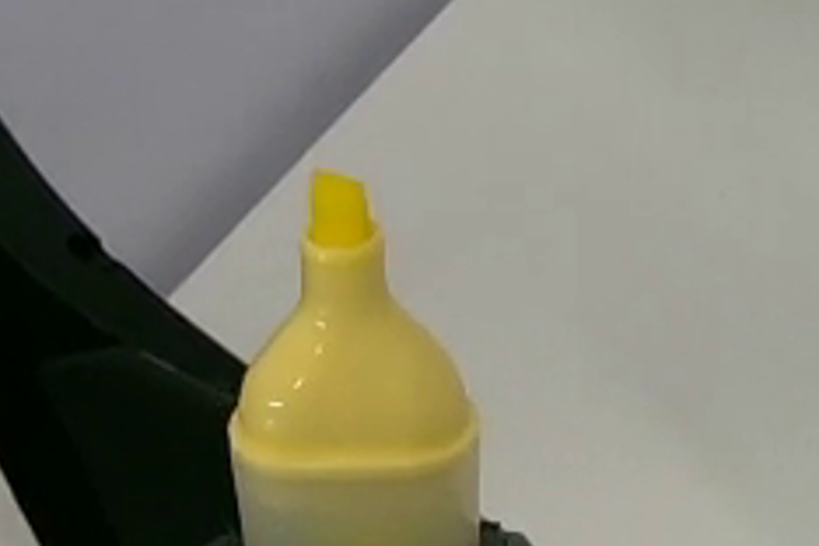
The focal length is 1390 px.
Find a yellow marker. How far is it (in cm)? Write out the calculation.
Location: (355, 421)
Opposite edges: (247, 531), (478, 529)
Size in the image = sqrt((478 - 247)**2 + (531 - 529)**2) = 231 px
Actual size ~ 2.3 cm
Distance = focal length * actual size / size in the image = 1390 * 2.3 / 231 = 13.8 cm
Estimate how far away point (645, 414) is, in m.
0.465
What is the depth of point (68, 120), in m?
0.597
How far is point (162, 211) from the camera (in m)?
0.642
